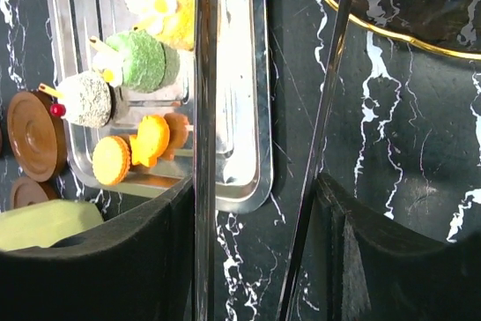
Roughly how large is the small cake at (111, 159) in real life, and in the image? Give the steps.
Physical size ≈ 4.7 cm
Endpoints: (111, 136), (111, 184)
Size in pixels = 184 − 136 = 48 px
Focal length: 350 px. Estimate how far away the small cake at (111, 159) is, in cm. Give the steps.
Depth = focal length × physical size ÷ size in pixels = 350 × 4.7 ÷ 48 = 34.3 cm
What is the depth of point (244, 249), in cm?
29.4
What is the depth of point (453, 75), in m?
0.199
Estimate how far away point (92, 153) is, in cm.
37.5
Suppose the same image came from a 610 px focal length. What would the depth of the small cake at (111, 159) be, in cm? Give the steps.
Depth = focal length × physical size ÷ size in pixels = 610 × 4.7 ÷ 48 = 59.7 cm
